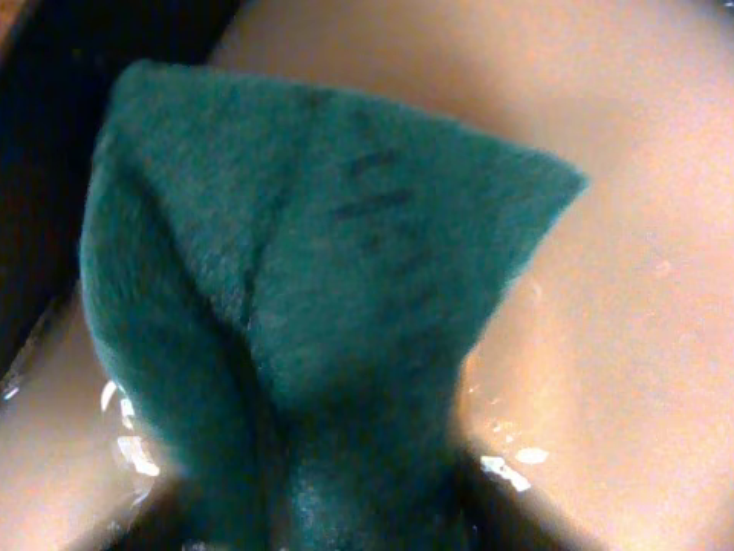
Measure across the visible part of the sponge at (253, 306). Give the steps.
True size ≈ 6.2 cm
Endpoints: (82, 252), (458, 371)
Apparent size = √((458 - 82)² + (371 - 252)²) = 394 px
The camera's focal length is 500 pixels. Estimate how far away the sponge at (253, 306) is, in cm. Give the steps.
Distance = focal length · true size / apparent size = 500 · 6.2 / 394 = 7.9 cm
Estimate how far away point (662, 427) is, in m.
0.104
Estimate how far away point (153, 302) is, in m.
0.077
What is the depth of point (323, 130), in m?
0.077
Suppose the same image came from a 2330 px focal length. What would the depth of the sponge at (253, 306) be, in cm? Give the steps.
Distance = focal length · true size / apparent size = 2330 · 6.2 / 394 = 36.7 cm
